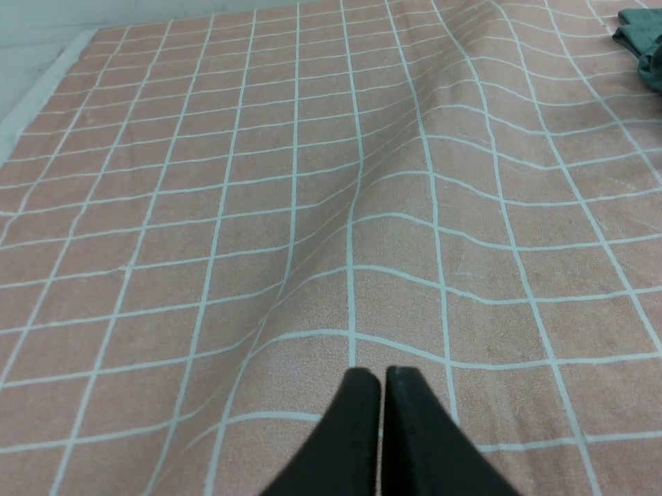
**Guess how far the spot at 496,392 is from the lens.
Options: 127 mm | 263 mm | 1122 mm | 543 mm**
263 mm

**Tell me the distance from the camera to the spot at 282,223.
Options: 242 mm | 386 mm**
386 mm

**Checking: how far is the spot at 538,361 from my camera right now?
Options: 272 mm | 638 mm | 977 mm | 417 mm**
272 mm

